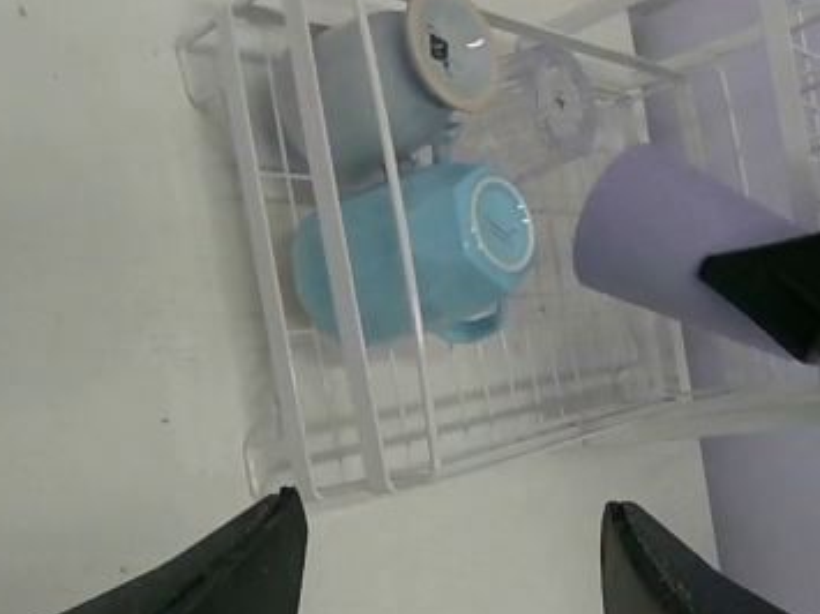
**Question:** How far in the gripper's pointing direction does the light blue mug seen at (x=472, y=231) lie beyond the fingertips?
**Answer:** 9.7 in

**Question:** Fingertips to the lavender tumbler: how far?
**Answer:** 14.3 in

